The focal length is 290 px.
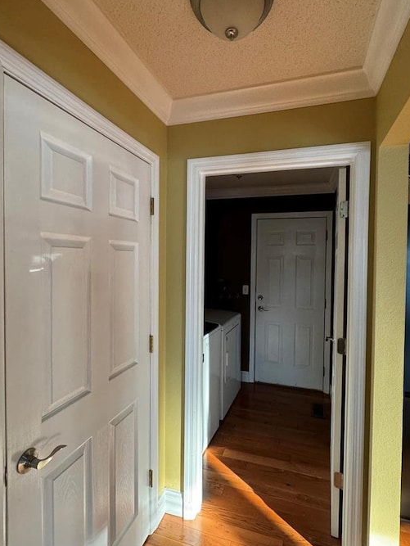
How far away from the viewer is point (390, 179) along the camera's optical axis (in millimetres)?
1230

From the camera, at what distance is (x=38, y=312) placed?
924 millimetres

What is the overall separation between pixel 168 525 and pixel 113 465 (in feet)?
2.36

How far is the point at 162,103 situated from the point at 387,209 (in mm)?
1247

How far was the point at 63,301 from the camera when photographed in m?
1.02

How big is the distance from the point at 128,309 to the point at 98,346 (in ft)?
0.79

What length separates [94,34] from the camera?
3.57 feet

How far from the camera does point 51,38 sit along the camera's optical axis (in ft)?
3.14

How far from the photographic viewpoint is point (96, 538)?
120cm

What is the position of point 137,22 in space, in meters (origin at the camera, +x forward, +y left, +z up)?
(1.09, 0.25, 0.93)

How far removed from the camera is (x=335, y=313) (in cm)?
160

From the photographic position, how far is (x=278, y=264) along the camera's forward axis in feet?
11.5

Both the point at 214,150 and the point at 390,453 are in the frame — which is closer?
the point at 390,453

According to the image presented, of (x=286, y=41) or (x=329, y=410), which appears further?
(x=329, y=410)

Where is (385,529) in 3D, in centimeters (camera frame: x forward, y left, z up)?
(129, -81, -114)

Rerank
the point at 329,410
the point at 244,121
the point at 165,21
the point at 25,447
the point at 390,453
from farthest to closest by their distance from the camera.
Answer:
the point at 329,410, the point at 244,121, the point at 390,453, the point at 165,21, the point at 25,447

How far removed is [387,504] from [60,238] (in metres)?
1.74

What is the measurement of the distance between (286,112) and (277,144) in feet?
0.53

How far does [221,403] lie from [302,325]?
136cm

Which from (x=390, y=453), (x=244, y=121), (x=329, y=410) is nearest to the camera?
(x=390, y=453)

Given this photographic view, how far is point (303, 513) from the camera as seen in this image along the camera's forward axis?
1751 mm

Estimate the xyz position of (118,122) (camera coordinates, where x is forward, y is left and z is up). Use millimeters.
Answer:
(1302, 378, 664)

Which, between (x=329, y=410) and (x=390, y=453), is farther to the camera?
(x=329, y=410)
